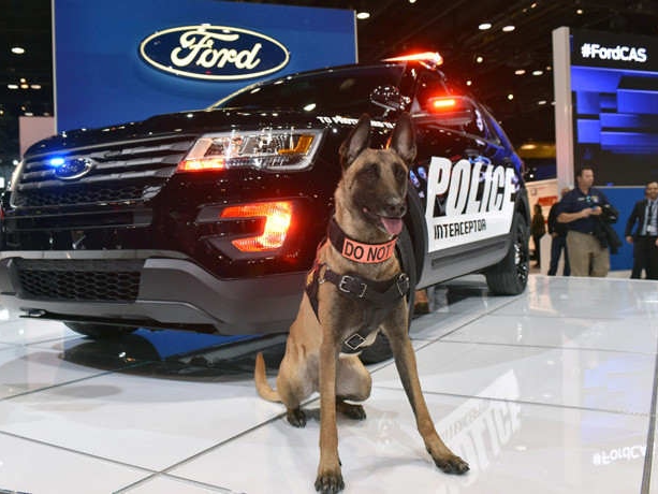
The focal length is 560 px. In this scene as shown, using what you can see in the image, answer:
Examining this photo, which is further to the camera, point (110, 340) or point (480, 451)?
point (110, 340)

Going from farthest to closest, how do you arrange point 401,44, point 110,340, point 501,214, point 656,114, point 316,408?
1. point 401,44
2. point 656,114
3. point 501,214
4. point 110,340
5. point 316,408

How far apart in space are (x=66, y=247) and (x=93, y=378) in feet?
2.22

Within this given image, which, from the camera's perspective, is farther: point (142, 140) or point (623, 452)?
point (142, 140)

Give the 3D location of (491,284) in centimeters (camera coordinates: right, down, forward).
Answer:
(149, 34, 511)

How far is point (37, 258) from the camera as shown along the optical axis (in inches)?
106

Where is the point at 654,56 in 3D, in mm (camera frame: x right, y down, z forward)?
(5903, -3458, 10138)

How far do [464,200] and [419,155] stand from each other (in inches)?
29.3

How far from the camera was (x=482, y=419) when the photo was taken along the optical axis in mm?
2023

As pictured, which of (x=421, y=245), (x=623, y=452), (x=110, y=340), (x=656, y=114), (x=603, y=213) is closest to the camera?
(x=623, y=452)

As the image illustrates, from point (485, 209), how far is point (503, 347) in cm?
125

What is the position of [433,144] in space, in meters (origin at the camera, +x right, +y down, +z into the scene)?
(0.61, -0.60, 3.24)

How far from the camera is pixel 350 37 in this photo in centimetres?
694

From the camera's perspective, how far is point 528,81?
16.2 meters

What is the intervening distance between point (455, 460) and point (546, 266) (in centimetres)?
1128

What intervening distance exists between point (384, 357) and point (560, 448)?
47.1 inches

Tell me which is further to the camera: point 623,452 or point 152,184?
point 152,184

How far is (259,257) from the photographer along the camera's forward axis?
7.57 feet

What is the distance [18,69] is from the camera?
1051 centimetres

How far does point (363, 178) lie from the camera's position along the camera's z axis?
161 cm

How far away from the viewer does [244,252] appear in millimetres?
2300

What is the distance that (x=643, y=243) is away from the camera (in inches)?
337

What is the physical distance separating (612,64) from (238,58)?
6.82 meters
